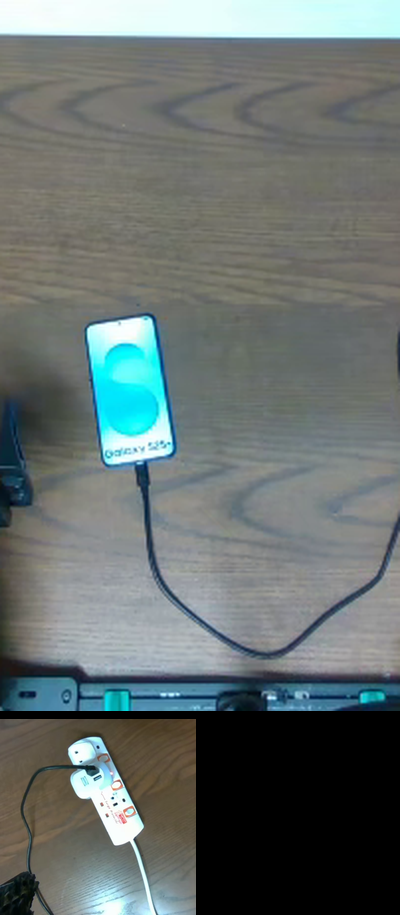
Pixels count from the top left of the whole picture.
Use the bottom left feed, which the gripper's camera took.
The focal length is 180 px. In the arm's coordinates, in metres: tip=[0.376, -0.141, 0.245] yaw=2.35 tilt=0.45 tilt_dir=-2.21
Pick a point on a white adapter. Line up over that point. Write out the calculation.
White adapter: at (83, 785)
Going straight down, the gripper lands at: (124, 837)
Error right in the image: about -0.068 m
Error up in the image: about 0.088 m
Image right, in the arm's axes = (cos(yaw), sin(yaw)) = (cos(2.35), sin(2.35)) = (-0.703, 0.711)
Image up, in the arm's axes = (-sin(yaw), cos(yaw)) = (-0.711, -0.703)
Move = error right * image right + error up * image up = -0.068 * (-0.703, 0.711) + 0.088 * (-0.711, -0.703) = (-0.015, -0.110) m
Goal = tip + move = (0.376, -0.141) + (-0.015, -0.110) = (0.361, -0.251) m
Length of the move = sqrt((-0.015)^2 + (-0.110)^2) = 0.111 m
Already lined up (within 0.02 m)? 0.111 >= 0.02, so no
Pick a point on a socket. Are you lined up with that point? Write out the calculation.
Socket: at (108, 800)
Going straight down, the gripper lands at: (124, 837)
Error right in the image: about -0.029 m
Error up in the image: about 0.066 m
Image right, in the arm's axes = (cos(yaw), sin(yaw)) = (cos(2.35), sin(2.35)) = (-0.703, 0.711)
Image up, in the arm's axes = (-sin(yaw), cos(yaw)) = (-0.711, -0.703)
Move = error right * image right + error up * image up = -0.029 * (-0.703, 0.711) + 0.066 * (-0.711, -0.703) = (-0.027, -0.067) m
Goal = tip + move = (0.376, -0.141) + (-0.027, -0.067) = (0.349, -0.208) m
Length of the move = sqrt((-0.027)^2 + (-0.067)^2) = 0.072 m
Lined up (within 0.02 m)? 0.072 >= 0.02, so no
